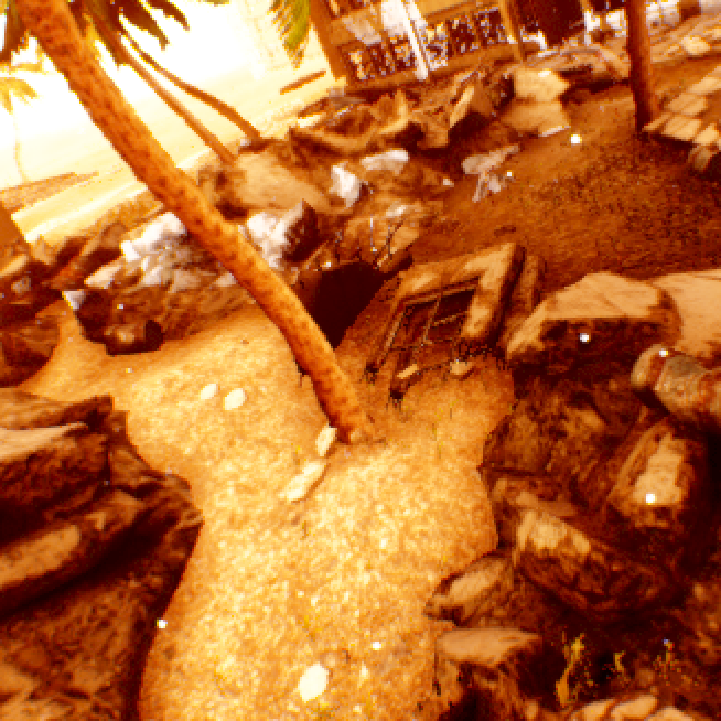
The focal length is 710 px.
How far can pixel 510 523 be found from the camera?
6.20 meters

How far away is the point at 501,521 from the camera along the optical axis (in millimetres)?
6322

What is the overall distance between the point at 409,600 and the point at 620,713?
2304 millimetres

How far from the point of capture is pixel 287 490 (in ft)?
24.8

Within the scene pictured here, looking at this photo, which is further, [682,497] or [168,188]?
[168,188]

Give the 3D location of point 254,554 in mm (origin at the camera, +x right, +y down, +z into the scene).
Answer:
(-968, 1837, 7074)

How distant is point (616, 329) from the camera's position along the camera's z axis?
610 cm

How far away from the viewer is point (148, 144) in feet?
16.7

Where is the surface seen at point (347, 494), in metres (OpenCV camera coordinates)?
(-0.09, 1.31, 7.14)

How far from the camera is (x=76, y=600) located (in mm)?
6757

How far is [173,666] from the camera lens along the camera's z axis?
647 centimetres

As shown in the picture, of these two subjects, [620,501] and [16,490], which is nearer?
[620,501]

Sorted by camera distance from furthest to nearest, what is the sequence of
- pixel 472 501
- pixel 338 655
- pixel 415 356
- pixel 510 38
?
pixel 510 38 → pixel 415 356 → pixel 472 501 → pixel 338 655

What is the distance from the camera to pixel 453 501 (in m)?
6.69

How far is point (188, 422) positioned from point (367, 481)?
321cm

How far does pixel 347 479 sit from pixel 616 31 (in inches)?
875

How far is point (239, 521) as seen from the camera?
24.5ft

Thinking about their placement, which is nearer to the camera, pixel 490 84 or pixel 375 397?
pixel 375 397

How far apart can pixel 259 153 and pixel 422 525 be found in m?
12.7

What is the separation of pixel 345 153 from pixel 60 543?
10.9 meters

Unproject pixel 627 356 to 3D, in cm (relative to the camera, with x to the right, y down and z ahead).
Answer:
(242, -4, 613)

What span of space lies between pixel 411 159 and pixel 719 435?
11.2 metres

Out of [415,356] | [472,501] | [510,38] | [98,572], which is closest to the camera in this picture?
[472,501]
